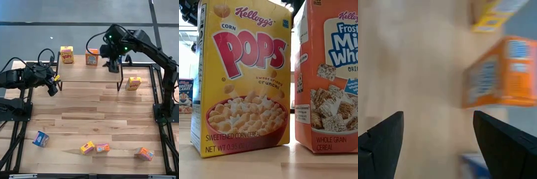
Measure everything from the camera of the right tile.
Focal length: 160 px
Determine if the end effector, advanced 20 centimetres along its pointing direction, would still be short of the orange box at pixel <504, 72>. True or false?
false
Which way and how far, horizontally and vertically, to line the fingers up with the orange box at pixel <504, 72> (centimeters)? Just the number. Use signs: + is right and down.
+7.3, -1.3
